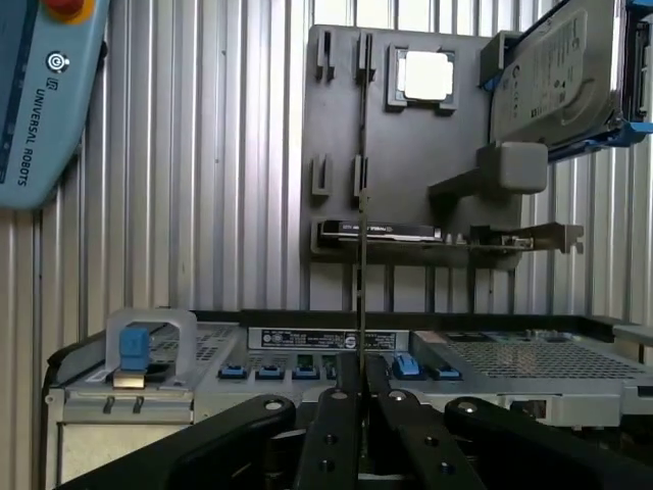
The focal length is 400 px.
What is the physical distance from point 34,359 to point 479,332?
1.305 feet

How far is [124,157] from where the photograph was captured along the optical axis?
1.180ft

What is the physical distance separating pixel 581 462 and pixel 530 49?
326 millimetres

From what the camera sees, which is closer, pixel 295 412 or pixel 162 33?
pixel 295 412

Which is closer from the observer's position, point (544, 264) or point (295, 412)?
point (295, 412)

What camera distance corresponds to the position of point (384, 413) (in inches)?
3.88

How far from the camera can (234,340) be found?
0.309 m

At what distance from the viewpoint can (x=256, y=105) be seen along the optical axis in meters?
0.368

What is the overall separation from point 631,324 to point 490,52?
26.4cm

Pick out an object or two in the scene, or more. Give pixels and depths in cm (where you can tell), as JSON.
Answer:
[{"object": "teach pendant", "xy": [41, 93], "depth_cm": 31.7}, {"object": "ram", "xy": [360, 255]}]

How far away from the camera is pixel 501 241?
30.4cm

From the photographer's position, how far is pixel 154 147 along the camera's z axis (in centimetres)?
36.1

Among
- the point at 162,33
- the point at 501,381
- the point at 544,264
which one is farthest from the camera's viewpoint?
the point at 544,264

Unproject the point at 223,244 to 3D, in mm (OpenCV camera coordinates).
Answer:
(-92, -5, 365)

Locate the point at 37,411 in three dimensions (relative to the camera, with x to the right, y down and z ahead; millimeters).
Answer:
(-257, 144, 354)

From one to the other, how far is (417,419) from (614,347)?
0.316 m

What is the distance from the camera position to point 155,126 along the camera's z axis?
36.1cm

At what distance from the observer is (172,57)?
0.363 meters
